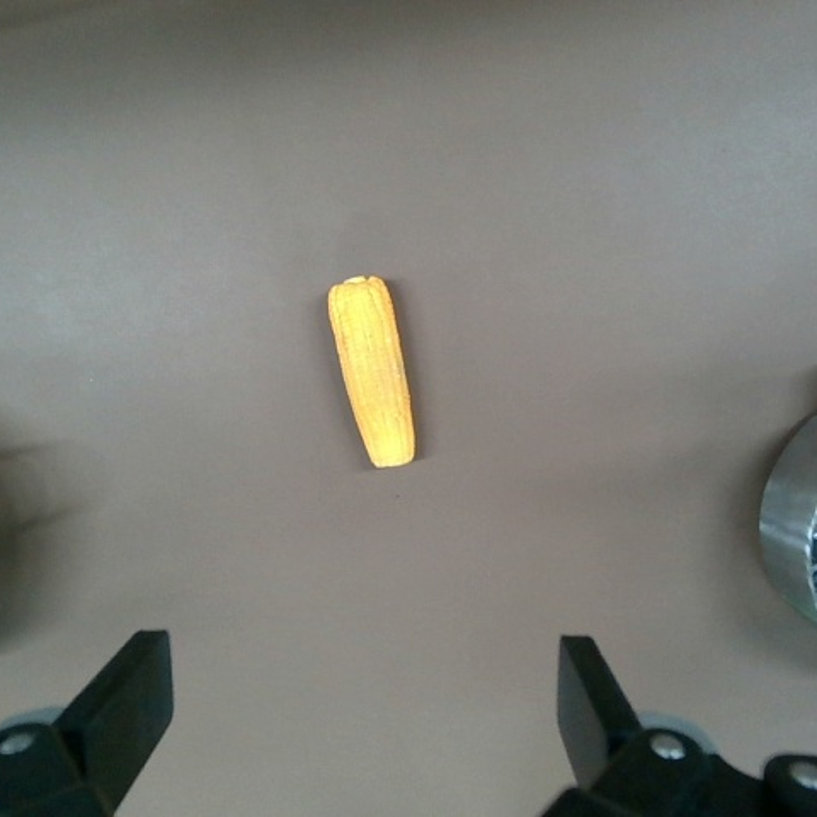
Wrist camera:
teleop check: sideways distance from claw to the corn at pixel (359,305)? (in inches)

Compared with the fingertips, the corn at pixel (359,305) sits off to the side by 1.1 in left.

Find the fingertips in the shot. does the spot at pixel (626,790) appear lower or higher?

The spot at pixel (626,790) is lower in the shot.

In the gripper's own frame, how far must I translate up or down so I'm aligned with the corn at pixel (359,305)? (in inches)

The up/down offset of the corn at pixel (359,305) from the tool axis, in the gripper frame, is 4.0 in up.

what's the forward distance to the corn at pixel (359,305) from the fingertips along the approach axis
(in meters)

For the fingertips to be even with the corn at pixel (359,305), the arm must advance 0.363 m.

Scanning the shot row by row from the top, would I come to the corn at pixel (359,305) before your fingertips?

Yes.

